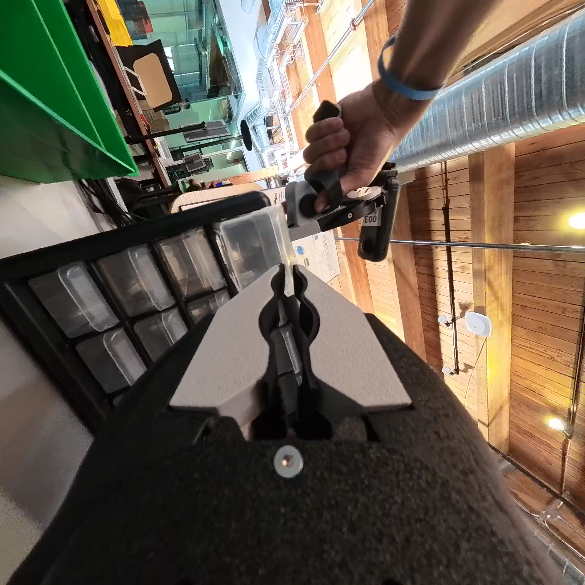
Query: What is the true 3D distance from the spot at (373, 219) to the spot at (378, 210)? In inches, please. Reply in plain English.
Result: The spot at (373, 219) and the spot at (378, 210) sit about 0.5 inches from each other.
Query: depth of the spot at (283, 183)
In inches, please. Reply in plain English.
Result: In this image, the depth of the spot at (283, 183) is roughly 196.7 inches.
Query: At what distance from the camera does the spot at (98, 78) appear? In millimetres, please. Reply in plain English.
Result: Measured from the camera, the spot at (98, 78) is 1437 millimetres away.
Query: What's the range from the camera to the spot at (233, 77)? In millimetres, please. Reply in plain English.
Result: The spot at (233, 77) is at a depth of 4786 millimetres.
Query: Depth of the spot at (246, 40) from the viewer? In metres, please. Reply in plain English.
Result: Relative to the camera, the spot at (246, 40) sits at a depth of 4.308 metres.
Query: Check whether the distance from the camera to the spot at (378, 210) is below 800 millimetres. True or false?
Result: true
